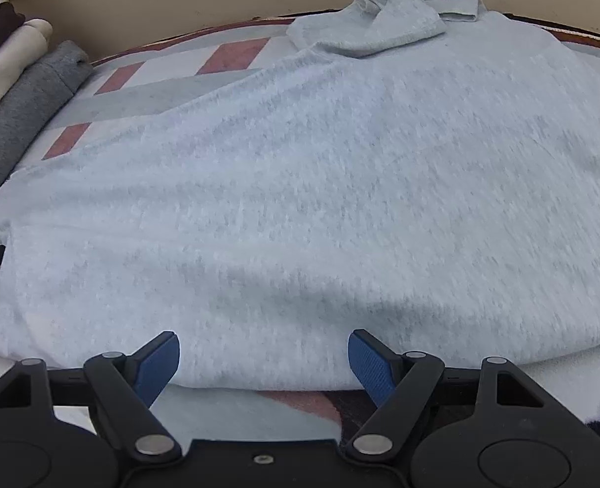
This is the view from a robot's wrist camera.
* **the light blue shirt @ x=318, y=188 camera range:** 212 mm.
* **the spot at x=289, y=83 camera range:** 268 mm.
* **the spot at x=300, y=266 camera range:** 180 mm.
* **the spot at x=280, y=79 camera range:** 276 mm.
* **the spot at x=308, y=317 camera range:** 165 mm.
